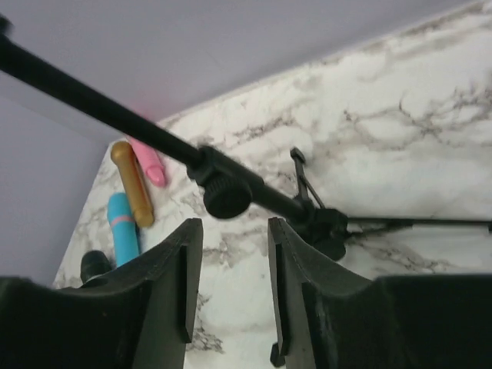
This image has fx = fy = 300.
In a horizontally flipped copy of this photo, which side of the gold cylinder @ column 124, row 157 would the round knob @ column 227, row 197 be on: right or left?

Left.

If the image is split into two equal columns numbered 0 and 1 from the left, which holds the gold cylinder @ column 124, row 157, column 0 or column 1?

Column 0.

